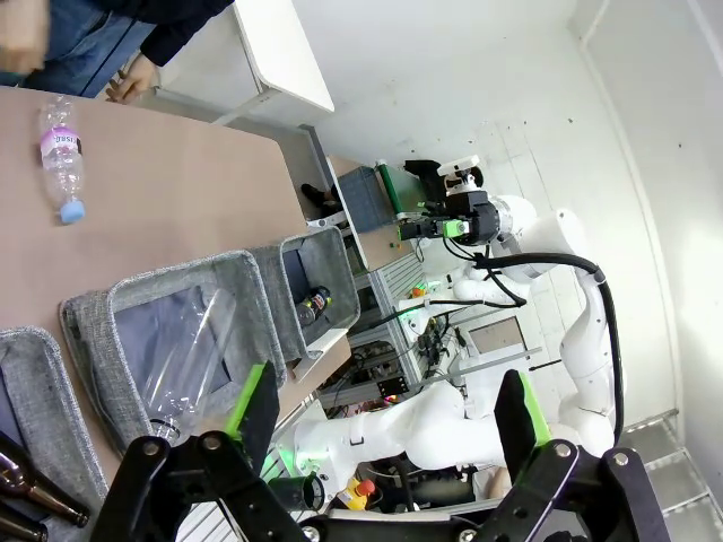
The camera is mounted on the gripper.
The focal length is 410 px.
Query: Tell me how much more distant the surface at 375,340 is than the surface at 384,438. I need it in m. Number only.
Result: 1.19
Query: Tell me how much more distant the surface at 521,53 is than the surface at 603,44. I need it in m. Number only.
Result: 0.55
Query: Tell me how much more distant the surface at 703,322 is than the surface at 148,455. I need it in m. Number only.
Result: 2.13
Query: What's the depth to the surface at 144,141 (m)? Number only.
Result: 0.59
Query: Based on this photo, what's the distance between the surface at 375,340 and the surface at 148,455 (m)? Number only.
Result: 1.98
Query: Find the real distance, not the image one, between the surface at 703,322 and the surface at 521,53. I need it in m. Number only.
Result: 2.52
